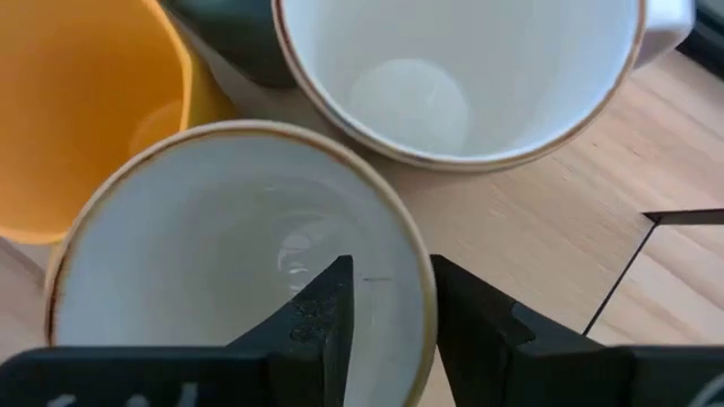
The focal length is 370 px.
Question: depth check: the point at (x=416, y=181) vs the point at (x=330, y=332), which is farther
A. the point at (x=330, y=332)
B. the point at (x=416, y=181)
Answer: B

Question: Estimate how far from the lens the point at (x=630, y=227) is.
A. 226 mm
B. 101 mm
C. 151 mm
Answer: A

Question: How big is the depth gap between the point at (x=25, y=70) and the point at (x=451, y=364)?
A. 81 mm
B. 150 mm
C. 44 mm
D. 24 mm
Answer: C

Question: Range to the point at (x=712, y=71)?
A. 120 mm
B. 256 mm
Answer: B

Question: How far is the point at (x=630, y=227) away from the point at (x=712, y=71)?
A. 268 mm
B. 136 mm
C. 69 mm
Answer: B

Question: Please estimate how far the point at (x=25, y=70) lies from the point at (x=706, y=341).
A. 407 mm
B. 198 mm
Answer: A

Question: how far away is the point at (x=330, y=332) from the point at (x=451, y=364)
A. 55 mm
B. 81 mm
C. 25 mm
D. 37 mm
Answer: D

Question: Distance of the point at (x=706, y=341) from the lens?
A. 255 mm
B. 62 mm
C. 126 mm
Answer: A

